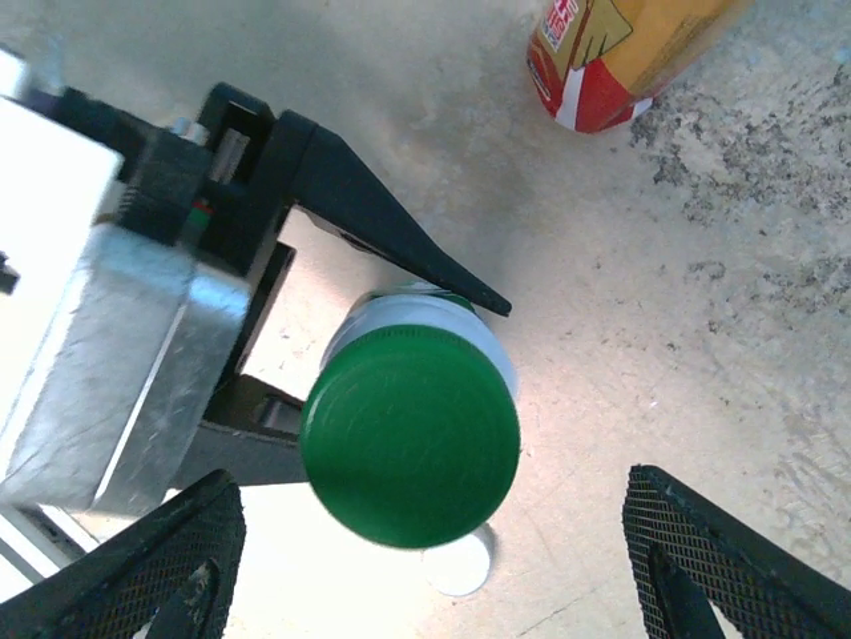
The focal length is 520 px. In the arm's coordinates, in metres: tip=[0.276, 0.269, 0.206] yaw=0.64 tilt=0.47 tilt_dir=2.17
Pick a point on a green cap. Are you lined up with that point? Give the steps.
Green cap: at (412, 426)
Where the gripper would land: (433, 494)
Gap right in the picture ≈ -0.003 m
Gap up in the picture ≈ 0.015 m
Picture right, in the arm's axes = (cos(yaw), sin(yaw)) = (cos(0.64), sin(0.64)) = (0.802, 0.597)
Picture up, in the arm's axes = (-sin(yaw), cos(yaw)) = (-0.597, 0.802)
Move = gap right × picture right + gap up × picture up = -0.003 × (0.802, 0.597) + 0.015 × (-0.597, 0.802) = (-0.011, 0.010) m
Target = tip + move = (0.276, 0.269) + (-0.011, 0.010) = (0.265, 0.279) m
Length of the move = √((-0.011)² + 0.010²) = 0.015 m
Lined up (within 0.02 m)? 0.015 < 0.02, so yes
